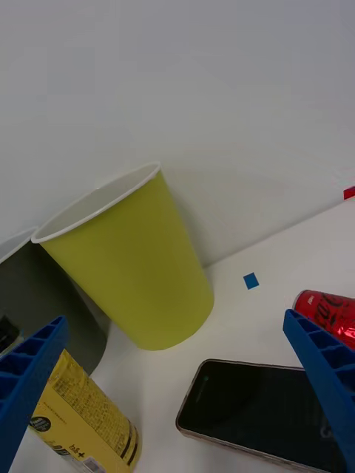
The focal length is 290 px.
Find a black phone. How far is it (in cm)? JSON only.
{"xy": [259, 410], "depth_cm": 24.7}
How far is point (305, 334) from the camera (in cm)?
12.0
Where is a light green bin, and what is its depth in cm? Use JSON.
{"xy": [133, 259], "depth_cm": 35.8}
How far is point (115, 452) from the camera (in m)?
0.280
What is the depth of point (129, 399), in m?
0.379
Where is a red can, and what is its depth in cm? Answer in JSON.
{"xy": [331, 312], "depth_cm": 28.4}
